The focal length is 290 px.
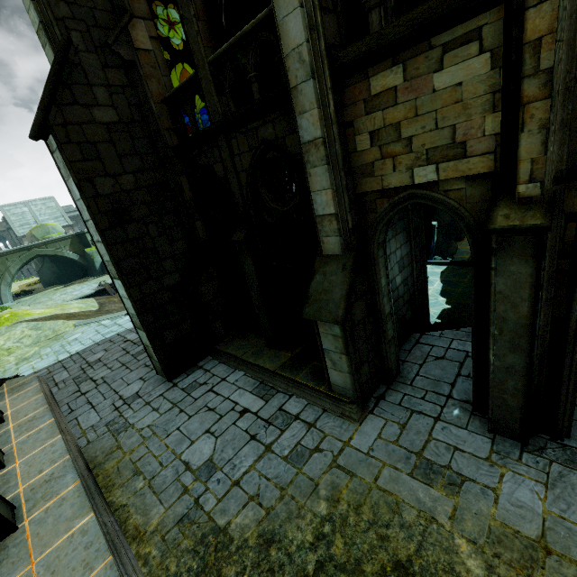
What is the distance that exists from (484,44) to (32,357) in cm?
1937

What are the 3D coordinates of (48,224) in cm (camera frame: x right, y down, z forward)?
(-2707, -716, 3250)

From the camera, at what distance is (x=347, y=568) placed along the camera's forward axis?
4.03 meters

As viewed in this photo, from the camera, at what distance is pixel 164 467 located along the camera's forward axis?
20.8 feet

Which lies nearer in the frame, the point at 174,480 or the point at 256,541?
the point at 256,541

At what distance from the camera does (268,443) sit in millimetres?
6289

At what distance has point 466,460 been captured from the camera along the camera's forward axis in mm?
5000

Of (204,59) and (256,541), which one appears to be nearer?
(256,541)

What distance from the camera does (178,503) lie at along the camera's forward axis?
5.50 m

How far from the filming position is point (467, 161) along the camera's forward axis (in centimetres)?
418

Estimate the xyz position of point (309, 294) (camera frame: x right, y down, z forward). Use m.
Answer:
(0.44, 0.12, 6.04)

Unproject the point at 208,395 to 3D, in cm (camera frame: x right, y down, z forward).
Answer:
(-229, 306, 827)

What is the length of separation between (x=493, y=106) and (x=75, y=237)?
1511 inches

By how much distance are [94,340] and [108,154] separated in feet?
33.9

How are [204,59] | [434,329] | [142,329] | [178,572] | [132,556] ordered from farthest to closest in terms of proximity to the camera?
[434,329] > [142,329] > [204,59] > [132,556] > [178,572]

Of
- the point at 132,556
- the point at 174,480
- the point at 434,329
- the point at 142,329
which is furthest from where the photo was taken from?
the point at 434,329

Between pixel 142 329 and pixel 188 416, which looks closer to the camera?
pixel 188 416

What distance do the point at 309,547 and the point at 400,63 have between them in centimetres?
733

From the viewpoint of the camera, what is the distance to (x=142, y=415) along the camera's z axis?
813cm

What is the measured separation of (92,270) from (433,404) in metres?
36.0

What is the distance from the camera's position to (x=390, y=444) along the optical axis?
18.3 ft

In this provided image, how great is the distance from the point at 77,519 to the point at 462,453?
7.12 meters

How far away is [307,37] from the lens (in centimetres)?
451
